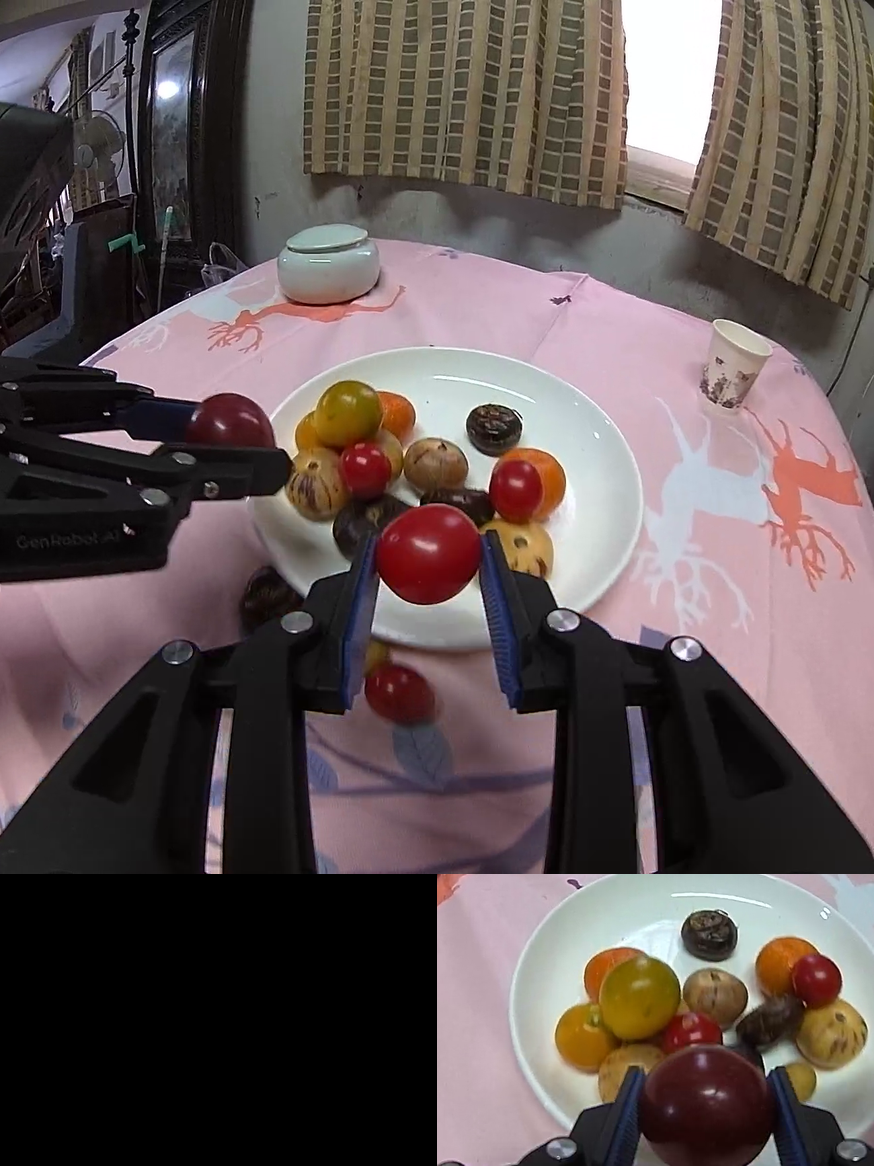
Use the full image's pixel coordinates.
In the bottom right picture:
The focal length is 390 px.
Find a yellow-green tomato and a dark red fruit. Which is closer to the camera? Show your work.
Yellow-green tomato: pixel (639, 997), depth ≈ 17.7 cm
Dark red fruit: pixel (705, 1112), depth ≈ 9.3 cm
Compare the depths: 9.3 < 17.7
Closer: dark red fruit
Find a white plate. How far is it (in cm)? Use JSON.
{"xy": [552, 953], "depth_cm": 25.4}
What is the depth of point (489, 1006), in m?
0.241
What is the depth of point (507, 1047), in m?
0.225
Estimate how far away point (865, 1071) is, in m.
0.229
